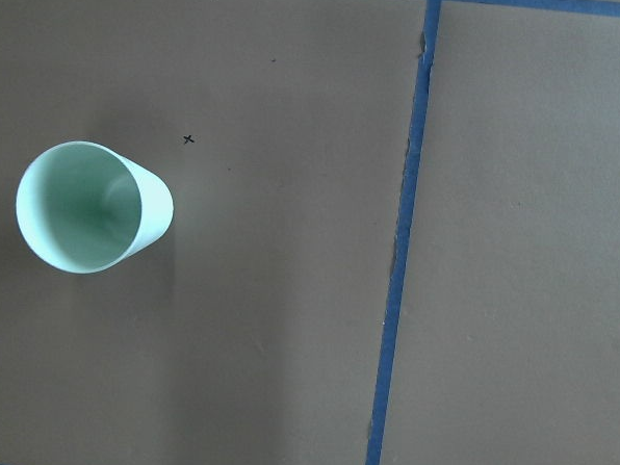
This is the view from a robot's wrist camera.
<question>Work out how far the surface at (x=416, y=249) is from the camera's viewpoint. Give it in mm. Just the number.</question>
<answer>348</answer>
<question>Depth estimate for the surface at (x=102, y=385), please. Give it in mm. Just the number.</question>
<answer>365</answer>
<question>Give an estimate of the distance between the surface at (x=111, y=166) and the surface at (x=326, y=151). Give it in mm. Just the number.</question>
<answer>151</answer>
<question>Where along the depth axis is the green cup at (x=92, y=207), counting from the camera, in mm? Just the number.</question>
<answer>345</answer>
